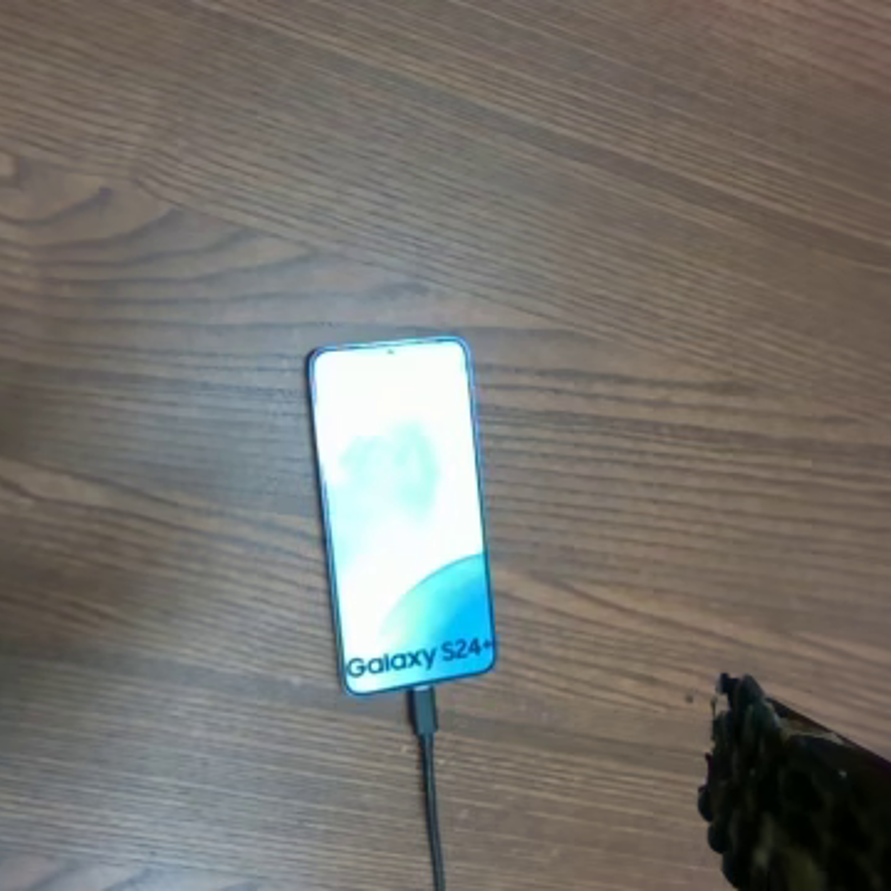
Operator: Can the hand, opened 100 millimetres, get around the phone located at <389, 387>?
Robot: yes
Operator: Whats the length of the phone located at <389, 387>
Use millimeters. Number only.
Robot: 155
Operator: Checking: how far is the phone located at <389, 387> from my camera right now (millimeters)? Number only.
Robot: 361
